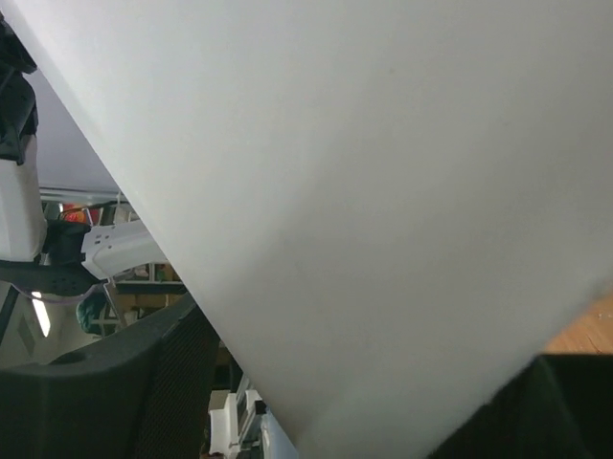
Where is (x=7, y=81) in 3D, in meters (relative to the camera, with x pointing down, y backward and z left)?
(-0.136, -0.372, 0.274)

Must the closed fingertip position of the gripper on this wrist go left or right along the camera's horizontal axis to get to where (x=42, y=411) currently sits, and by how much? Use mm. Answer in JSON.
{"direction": "left", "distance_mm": 24}

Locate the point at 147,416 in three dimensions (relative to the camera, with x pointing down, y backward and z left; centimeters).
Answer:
(3.1, -6.8, 2.7)

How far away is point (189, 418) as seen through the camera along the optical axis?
93mm

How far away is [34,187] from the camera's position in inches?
18.55

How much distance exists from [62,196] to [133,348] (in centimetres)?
88.9

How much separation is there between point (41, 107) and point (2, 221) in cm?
32.8

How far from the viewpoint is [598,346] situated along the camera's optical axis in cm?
20.6

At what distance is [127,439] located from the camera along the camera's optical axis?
0.203ft

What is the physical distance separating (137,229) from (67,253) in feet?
0.318

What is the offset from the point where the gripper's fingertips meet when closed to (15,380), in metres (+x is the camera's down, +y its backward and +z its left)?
(-0.003, 0.107, 0.023)

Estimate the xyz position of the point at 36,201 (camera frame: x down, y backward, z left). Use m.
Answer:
(-0.034, -0.485, 0.321)

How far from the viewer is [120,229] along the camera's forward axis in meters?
0.580

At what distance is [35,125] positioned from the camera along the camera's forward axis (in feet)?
1.385

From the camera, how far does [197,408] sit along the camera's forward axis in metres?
0.100

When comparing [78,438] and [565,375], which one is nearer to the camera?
[565,375]

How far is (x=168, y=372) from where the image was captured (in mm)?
78

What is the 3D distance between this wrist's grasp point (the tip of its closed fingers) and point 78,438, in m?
0.099

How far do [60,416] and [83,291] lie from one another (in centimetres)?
60.2

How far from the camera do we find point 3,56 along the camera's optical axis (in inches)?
13.88

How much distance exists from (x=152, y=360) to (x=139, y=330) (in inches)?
0.84
